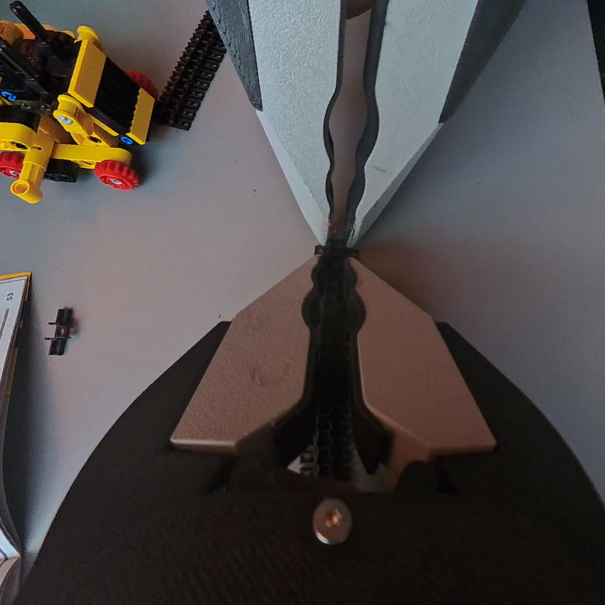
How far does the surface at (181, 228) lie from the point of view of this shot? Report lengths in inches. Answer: It's about 6.6 inches away.
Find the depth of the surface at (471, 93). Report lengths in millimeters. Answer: Estimated at 163 millimeters.
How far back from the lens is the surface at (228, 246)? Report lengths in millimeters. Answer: I'd say 164 millimeters.
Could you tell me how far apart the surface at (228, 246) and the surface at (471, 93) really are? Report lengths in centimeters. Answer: Roughly 15.2 centimeters in a straight line.
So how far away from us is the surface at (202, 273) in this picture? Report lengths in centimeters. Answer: 16.3 centimeters, roughly.
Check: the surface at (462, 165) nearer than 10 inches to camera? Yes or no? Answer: Yes.
